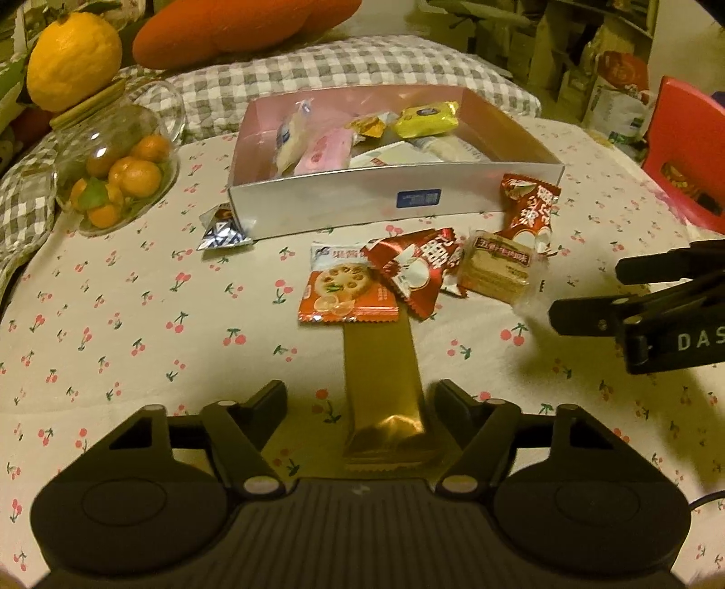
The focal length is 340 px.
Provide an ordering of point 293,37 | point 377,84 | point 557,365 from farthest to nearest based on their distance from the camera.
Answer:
1. point 293,37
2. point 377,84
3. point 557,365

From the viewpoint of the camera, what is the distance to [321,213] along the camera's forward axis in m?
0.218

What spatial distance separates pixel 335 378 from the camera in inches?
6.50

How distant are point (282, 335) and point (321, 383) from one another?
3.7 centimetres

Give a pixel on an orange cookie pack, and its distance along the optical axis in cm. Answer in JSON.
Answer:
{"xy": [346, 290], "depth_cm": 17.5}

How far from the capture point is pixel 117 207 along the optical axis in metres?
0.237

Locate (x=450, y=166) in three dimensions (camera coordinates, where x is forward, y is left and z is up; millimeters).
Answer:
(203, -60, 93)

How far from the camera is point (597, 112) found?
1141mm

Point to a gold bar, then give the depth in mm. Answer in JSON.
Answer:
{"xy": [383, 385], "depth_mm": 151}

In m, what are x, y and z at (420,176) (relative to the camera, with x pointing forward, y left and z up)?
(0.206, -0.040, 0.086)

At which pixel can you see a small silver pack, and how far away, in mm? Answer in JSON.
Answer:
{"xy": [222, 231], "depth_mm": 210}

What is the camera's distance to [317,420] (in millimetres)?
152

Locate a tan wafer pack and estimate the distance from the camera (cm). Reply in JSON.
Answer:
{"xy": [496, 269], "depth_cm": 17.6}

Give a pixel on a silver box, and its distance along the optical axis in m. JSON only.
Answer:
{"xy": [344, 209], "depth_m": 0.219}

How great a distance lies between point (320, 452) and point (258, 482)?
3.46 inches

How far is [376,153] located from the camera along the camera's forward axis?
270mm

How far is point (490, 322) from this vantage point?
0.180 m

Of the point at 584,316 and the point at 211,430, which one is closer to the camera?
the point at 211,430

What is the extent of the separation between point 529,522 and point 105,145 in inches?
14.28

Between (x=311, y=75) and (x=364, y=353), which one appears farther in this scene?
(x=311, y=75)

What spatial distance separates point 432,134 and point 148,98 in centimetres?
34.0

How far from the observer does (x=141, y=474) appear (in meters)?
0.054

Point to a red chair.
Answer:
(683, 150)
